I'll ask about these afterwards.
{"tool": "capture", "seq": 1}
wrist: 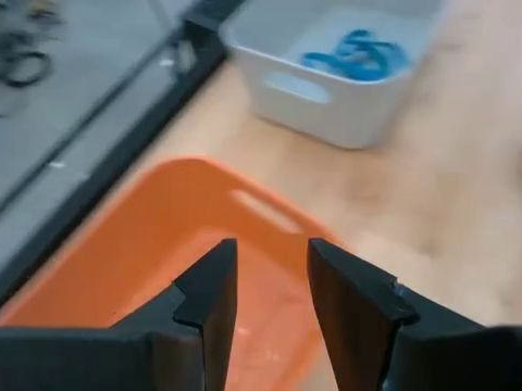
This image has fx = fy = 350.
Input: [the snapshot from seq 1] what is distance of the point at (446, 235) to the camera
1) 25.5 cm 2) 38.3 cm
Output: 1)
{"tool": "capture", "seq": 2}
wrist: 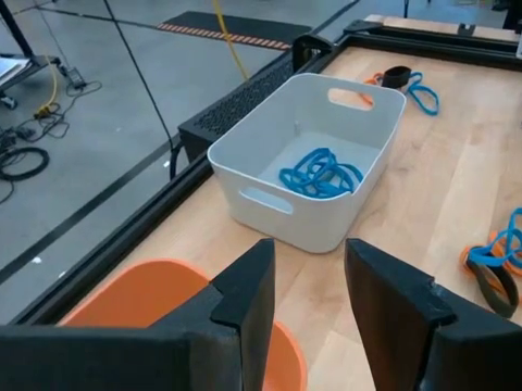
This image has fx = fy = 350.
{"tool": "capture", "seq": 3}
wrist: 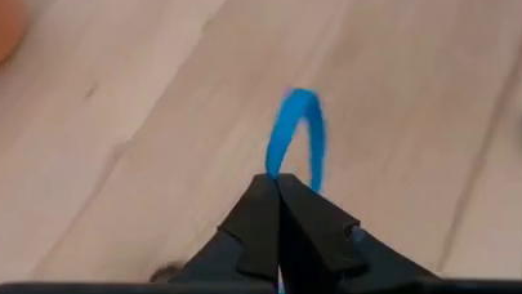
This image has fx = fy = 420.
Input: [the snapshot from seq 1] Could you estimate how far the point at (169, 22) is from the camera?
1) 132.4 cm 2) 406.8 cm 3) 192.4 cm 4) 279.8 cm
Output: 3)
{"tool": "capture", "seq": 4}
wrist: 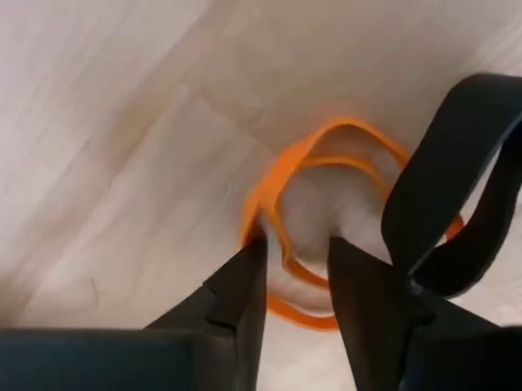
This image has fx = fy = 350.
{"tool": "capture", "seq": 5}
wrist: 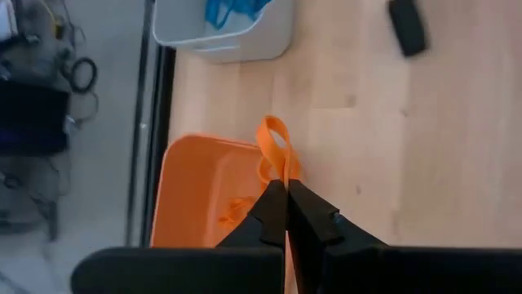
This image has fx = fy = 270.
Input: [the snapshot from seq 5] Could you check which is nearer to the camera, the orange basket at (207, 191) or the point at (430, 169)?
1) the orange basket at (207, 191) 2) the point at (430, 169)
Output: 2)
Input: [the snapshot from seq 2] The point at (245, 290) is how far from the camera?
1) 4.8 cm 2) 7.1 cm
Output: 2)
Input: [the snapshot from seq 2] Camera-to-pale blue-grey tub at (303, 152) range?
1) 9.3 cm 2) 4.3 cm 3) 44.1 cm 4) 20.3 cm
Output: 3)
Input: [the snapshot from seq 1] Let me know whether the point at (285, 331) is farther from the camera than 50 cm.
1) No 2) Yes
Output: 1)
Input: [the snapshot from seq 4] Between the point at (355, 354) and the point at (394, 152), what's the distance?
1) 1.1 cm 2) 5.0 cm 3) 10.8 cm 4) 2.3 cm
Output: 2)
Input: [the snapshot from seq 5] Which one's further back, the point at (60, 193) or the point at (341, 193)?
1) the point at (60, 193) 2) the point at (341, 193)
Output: 1)
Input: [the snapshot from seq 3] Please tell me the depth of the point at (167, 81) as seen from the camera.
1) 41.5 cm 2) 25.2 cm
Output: 2)
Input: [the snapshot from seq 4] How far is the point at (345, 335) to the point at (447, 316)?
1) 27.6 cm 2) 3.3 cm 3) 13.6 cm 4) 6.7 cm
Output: 2)
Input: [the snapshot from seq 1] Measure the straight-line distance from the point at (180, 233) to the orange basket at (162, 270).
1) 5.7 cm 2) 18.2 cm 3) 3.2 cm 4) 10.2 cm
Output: 3)
